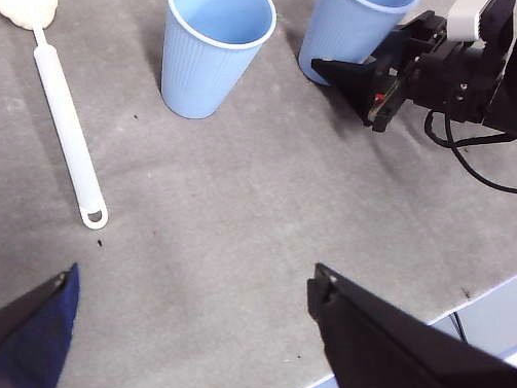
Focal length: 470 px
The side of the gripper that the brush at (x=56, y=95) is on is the left.
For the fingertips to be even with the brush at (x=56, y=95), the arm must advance twenty-seven centimetres.
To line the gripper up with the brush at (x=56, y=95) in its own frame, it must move one centimetre up.
